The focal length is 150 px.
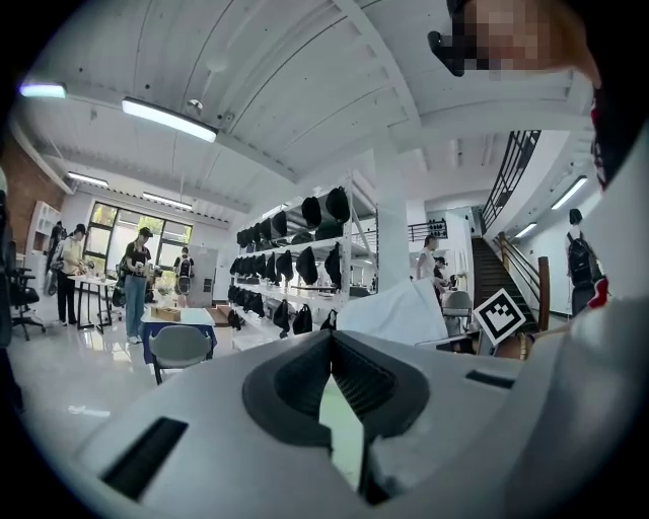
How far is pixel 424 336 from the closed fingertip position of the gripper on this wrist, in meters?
0.265

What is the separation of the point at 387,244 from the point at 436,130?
1.314m

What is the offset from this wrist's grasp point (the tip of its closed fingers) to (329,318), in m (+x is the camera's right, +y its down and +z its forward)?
(0.010, 0.326, 0.767)

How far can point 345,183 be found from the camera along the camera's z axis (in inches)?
40.03

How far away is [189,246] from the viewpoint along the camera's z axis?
3467 mm

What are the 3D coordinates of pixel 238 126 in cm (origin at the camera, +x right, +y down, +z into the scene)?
(-106.0, -158.0, 137.0)

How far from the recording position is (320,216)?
113.4 cm

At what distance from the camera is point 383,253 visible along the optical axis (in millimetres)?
1222

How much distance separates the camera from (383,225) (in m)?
1.262

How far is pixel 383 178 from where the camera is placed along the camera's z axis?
4.346 ft

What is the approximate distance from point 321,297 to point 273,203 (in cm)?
242.9

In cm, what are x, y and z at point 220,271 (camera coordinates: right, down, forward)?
(-323.7, 47.3, 413.7)

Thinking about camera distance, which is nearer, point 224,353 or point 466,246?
point 224,353

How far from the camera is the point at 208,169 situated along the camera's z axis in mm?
2084

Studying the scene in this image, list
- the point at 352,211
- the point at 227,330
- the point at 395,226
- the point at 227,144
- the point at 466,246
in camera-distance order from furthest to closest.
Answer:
the point at 227,330 → the point at 466,246 → the point at 227,144 → the point at 395,226 → the point at 352,211

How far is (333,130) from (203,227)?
4.550 m

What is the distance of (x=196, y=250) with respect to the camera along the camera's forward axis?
142.23 inches

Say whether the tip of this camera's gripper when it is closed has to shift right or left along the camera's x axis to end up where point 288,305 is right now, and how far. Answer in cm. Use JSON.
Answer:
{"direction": "left", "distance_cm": 31.9}

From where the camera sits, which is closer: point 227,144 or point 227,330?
point 227,144

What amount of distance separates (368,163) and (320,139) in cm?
67.6

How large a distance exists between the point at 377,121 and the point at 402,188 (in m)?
0.885

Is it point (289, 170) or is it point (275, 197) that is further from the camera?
point (275, 197)

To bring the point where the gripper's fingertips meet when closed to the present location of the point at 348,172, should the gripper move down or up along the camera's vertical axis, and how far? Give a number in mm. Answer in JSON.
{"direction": "up", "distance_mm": 659}

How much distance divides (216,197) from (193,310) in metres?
2.687

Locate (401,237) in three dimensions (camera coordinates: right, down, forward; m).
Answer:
(0.610, -0.148, 1.167)

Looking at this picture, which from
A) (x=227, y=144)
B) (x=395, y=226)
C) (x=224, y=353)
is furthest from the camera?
(x=224, y=353)

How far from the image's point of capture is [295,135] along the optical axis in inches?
62.69
